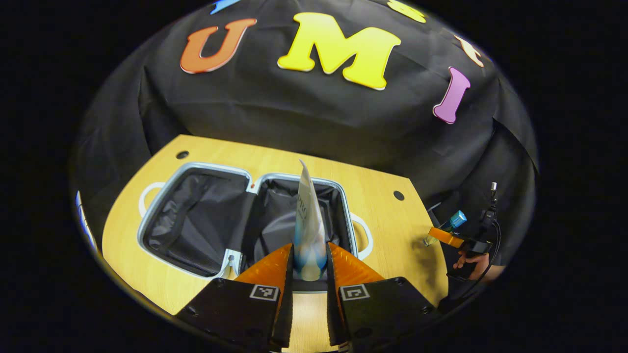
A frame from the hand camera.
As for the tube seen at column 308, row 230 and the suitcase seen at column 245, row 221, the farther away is the suitcase.
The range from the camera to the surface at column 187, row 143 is forty-eight centimetres.
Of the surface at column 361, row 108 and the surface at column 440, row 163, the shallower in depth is the surface at column 361, row 108.
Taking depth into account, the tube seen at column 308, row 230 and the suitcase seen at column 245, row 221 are twenty-one centimetres apart.
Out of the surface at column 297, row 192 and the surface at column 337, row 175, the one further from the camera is the surface at column 337, row 175.
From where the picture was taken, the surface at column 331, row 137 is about fifty-two centimetres away.
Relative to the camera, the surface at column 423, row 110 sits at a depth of forty-one centimetres.
